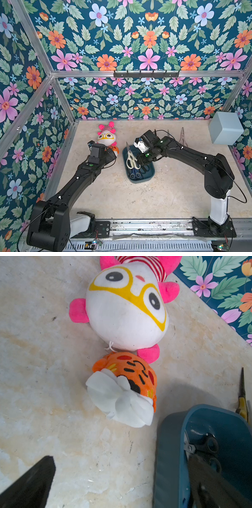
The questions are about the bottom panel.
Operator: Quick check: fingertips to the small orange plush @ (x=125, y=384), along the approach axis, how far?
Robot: Approx. 3.1 in
